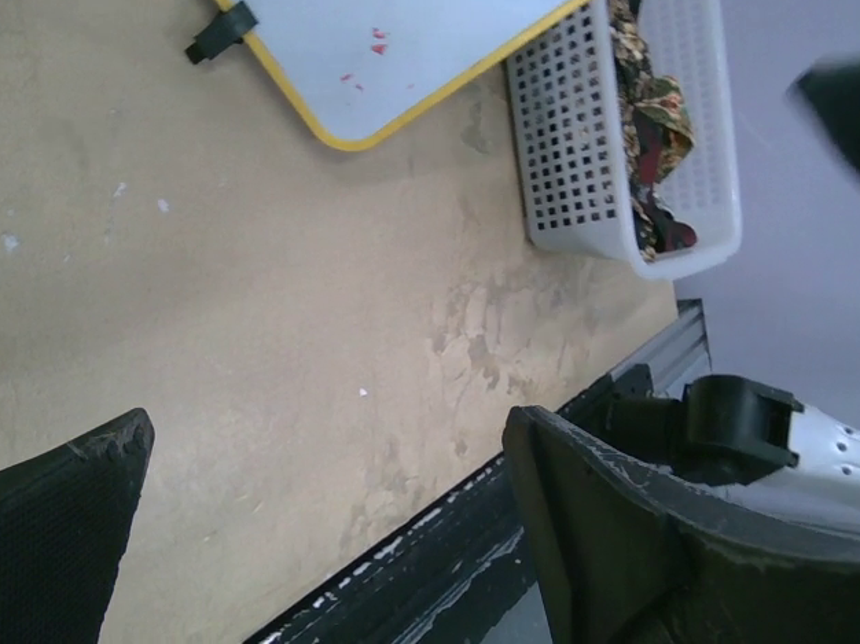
Prompt: Swinging the camera to the left, is the basket at (x=561, y=73) lost from view later or earlier than the middle of the current shot?
Response: earlier

Prompt: With 12 o'clock as straight ahead, which is closer to the direction of the basket at (x=561, y=73) for a viewer in front of the camera looking back at it: 9 o'clock or 3 o'clock?
Response: 9 o'clock

